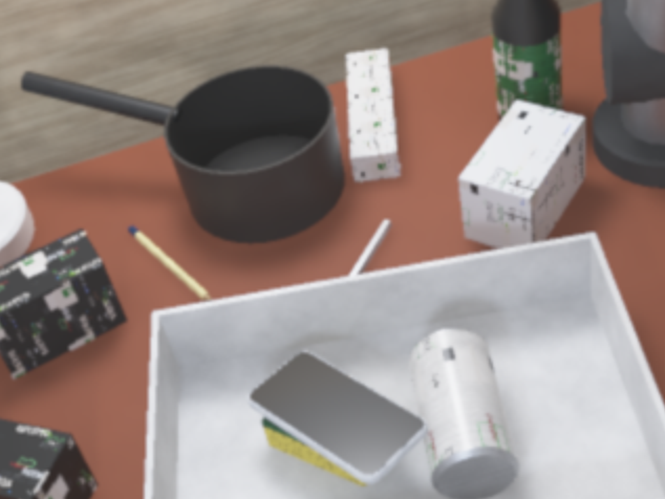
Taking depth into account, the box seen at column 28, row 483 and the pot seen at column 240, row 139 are 477 mm apart.
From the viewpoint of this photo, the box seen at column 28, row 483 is 839 mm away.
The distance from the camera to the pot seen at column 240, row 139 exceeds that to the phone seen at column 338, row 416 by 337 mm.
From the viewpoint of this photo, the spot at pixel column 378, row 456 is 817 mm away.
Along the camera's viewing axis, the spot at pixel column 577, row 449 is 863 mm out.
